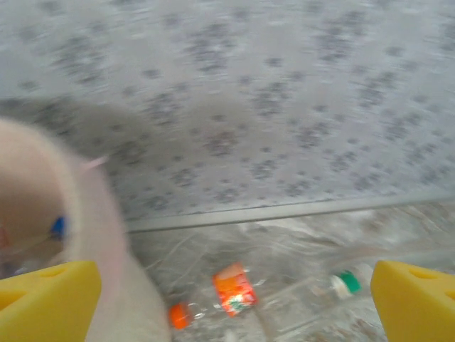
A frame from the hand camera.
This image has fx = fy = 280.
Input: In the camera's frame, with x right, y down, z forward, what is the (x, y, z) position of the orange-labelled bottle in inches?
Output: (0.1, 5.9, 14.0)
